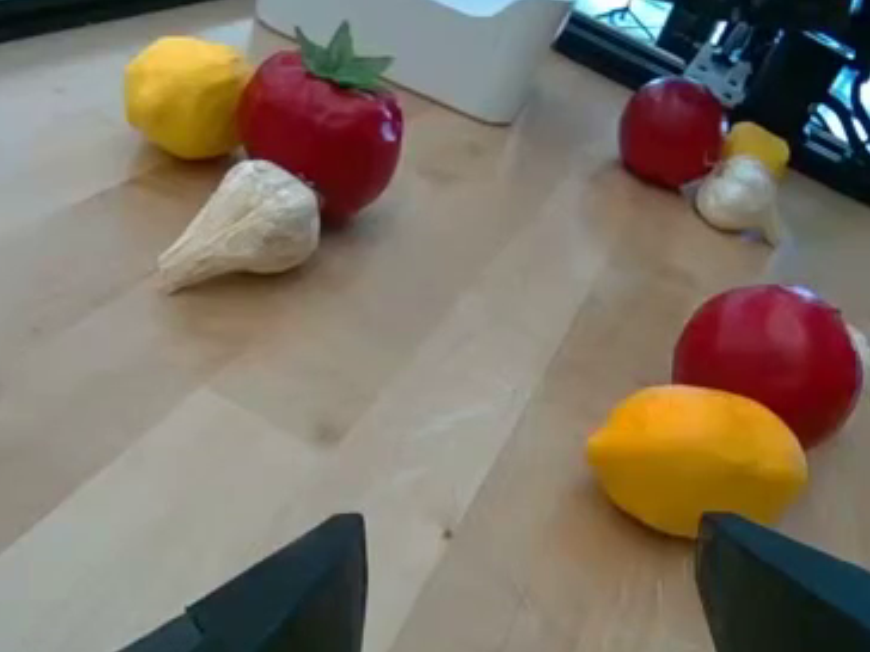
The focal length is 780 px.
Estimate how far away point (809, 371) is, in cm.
27.7
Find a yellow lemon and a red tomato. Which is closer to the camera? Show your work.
Yellow lemon: pixel (696, 452), depth ≈ 24.1 cm
Red tomato: pixel (675, 115), depth ≈ 48.2 cm
Comparison: 24.1 < 48.2
Closer to the camera: yellow lemon
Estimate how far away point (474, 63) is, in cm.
46.4
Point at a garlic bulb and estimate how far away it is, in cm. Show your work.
Pixel: (254, 230)
Opposite edges: (201, 209), (277, 270)
Size in pixels = √((277 - 201)² + (270 - 209)²) = 97 px
Physical size ≈ 3.4 cm
Distance from the camera = focal length × physical size / size in pixels = 780 × 3.4 / 97 = 27.3 cm
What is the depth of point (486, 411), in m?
0.286
